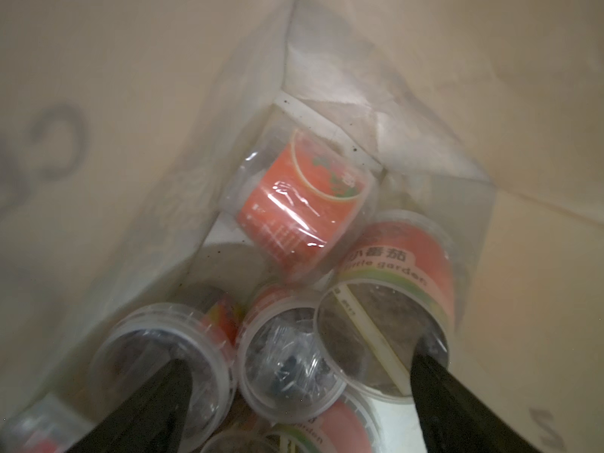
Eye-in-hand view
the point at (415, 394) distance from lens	9.6 cm
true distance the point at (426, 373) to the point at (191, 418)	10.1 cm
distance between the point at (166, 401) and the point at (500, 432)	9.2 cm
